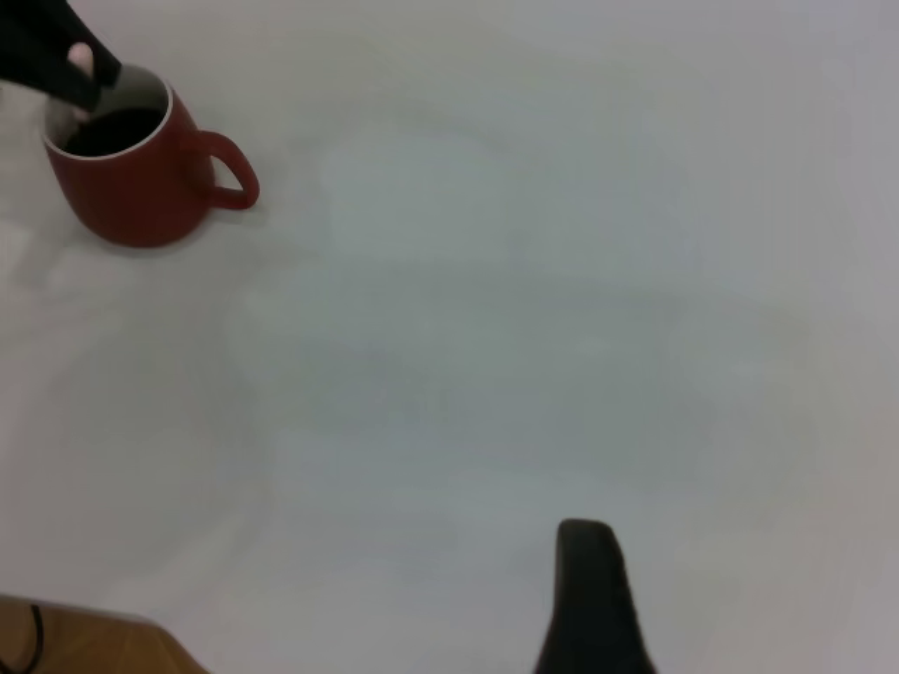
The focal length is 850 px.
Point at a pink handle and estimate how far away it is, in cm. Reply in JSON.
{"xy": [211, 143], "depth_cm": 54.2}
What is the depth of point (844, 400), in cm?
52.8
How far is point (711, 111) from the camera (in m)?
0.65
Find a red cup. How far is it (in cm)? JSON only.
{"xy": [145, 195], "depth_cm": 54.6}
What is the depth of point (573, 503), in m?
0.50
